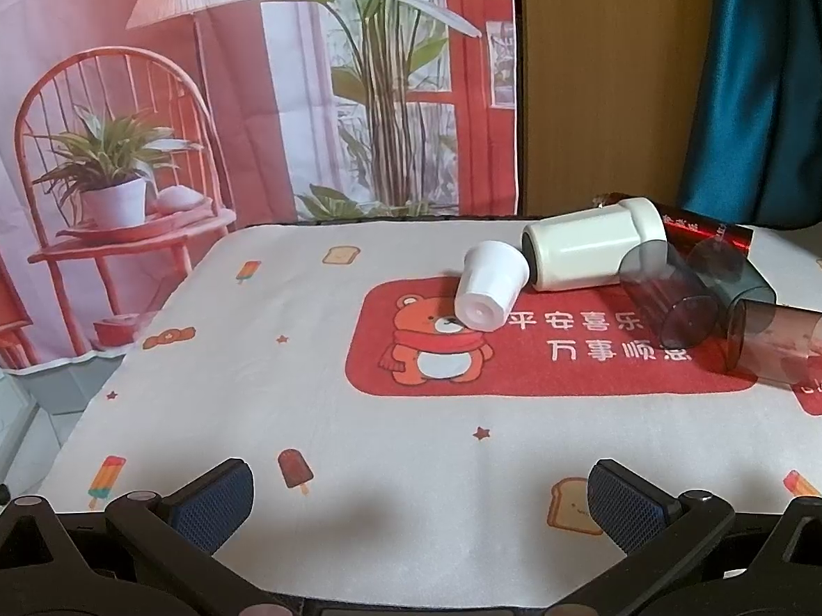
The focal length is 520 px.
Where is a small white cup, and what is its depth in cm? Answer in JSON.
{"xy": [497, 272], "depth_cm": 45.0}
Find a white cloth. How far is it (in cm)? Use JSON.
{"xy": [415, 508], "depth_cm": 32.4}
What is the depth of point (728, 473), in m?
0.32
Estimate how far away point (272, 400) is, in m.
0.41
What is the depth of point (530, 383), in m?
0.41
